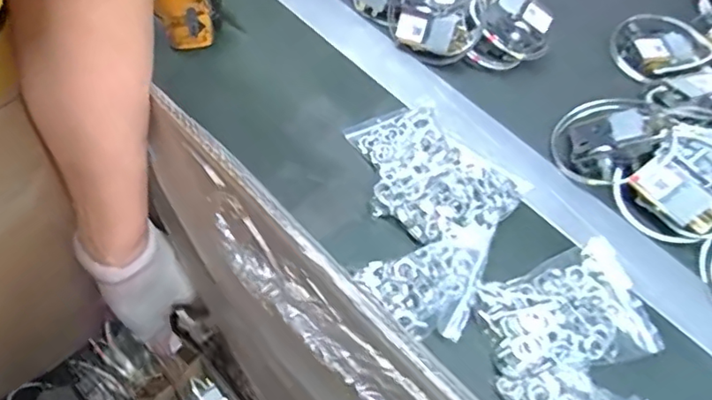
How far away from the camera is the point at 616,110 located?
480 millimetres

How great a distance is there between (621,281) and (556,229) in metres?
0.053

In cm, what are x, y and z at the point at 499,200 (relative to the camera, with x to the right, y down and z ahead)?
(10.2, -0.1, 43.9)

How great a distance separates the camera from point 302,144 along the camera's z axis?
45.6 cm

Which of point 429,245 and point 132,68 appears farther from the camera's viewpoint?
point 429,245

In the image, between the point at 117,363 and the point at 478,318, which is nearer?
the point at 478,318

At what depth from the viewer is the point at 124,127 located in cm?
30.3

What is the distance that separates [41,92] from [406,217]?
10.21 inches

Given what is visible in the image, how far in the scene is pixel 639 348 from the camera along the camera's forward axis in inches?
16.41

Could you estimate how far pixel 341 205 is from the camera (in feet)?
1.439

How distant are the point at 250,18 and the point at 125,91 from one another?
9.40 inches

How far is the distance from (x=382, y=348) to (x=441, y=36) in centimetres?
30.7

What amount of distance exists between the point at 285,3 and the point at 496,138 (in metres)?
0.229

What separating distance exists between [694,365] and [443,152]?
210 millimetres

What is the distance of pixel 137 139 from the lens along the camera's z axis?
316 mm

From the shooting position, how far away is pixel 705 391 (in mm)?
408

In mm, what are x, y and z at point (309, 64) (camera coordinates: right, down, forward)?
(-42, -119, 485)

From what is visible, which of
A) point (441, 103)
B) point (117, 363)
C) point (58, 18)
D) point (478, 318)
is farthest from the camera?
point (441, 103)

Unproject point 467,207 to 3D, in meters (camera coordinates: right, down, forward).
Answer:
(0.078, 0.004, 0.428)

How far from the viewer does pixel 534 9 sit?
1.677 feet

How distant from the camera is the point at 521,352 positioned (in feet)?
1.272

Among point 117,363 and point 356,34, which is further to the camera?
point 356,34

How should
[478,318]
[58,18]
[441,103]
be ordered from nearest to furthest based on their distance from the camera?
[58,18], [478,318], [441,103]
